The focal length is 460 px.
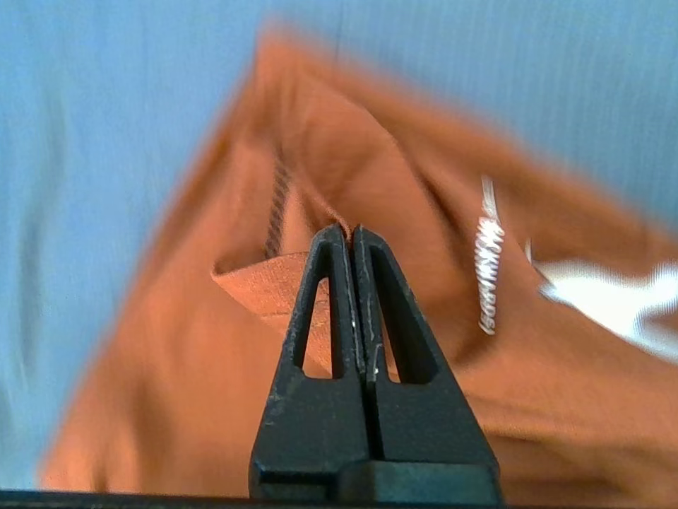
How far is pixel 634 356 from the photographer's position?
19.7 centimetres

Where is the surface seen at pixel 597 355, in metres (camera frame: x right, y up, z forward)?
(0.107, -0.042, 0.197)

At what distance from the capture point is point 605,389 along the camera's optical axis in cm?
19.4

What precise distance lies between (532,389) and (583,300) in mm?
44

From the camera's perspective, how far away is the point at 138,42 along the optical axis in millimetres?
228

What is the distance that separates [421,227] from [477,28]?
9.2cm

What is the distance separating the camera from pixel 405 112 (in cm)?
21.6

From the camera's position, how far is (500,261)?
203 mm

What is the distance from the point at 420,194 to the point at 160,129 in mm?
135

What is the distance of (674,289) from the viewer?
195mm

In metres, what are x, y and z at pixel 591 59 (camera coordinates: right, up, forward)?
(0.107, 0.083, 0.201)

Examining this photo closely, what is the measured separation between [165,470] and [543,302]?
0.20 m

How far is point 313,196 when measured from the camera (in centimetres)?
21.1

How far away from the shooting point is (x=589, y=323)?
0.660 ft
